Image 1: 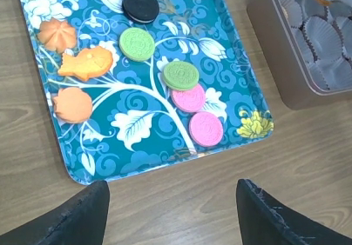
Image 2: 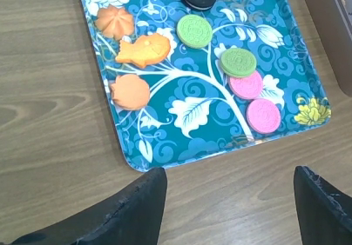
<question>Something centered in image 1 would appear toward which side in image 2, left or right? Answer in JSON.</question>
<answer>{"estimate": "right"}</answer>
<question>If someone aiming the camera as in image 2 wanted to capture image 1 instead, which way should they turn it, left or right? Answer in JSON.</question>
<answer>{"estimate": "right"}</answer>
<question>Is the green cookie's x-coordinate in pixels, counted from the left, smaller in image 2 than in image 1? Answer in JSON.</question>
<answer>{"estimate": "no"}</answer>
